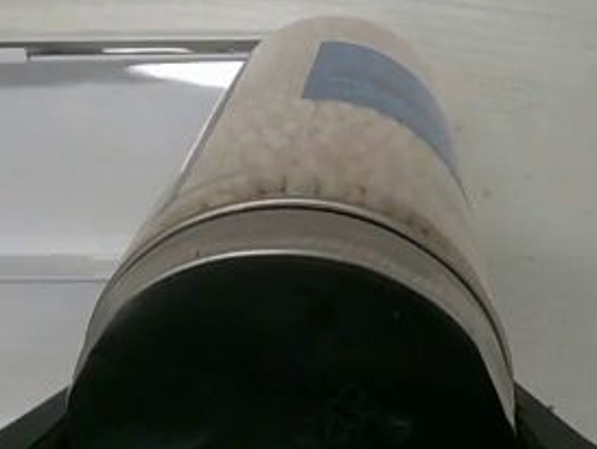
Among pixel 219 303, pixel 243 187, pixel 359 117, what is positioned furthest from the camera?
pixel 359 117

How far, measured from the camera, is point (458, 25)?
33.0 centimetres

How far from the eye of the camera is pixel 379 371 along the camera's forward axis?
0.110 metres

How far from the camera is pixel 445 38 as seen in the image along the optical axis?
33.1cm

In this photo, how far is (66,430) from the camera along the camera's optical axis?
114 mm

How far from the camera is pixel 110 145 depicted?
0.343m

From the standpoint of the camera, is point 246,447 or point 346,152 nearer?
point 246,447

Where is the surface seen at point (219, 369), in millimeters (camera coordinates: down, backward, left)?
(19, -111, 10)

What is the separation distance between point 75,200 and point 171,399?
0.250 meters

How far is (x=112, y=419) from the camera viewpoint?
112 mm

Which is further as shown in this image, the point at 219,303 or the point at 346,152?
the point at 346,152

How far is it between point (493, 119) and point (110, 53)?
0.147 meters

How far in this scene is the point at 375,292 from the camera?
108mm

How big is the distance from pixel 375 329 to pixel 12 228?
0.274m

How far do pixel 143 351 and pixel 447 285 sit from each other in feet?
0.136

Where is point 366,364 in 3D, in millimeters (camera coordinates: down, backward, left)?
(18, -110, -9)

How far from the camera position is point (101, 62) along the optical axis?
1.105 feet
